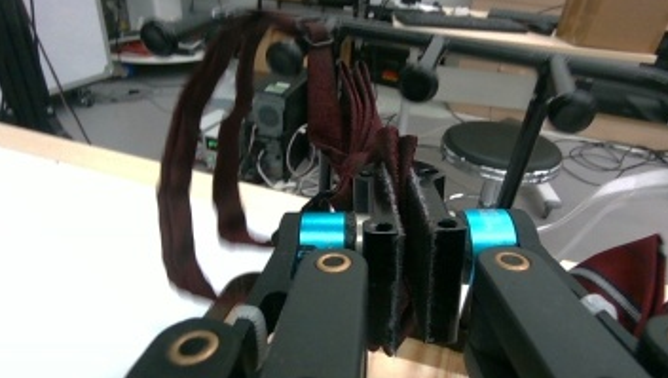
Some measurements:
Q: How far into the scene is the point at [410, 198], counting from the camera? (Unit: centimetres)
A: 9.7 cm
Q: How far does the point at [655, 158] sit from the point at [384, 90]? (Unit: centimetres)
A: 153.9 cm
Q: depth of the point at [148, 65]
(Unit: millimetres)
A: 2668 mm
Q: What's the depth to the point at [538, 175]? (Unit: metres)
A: 0.979 m
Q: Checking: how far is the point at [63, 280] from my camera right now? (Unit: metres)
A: 0.294 m
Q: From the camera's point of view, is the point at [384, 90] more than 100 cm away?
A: yes
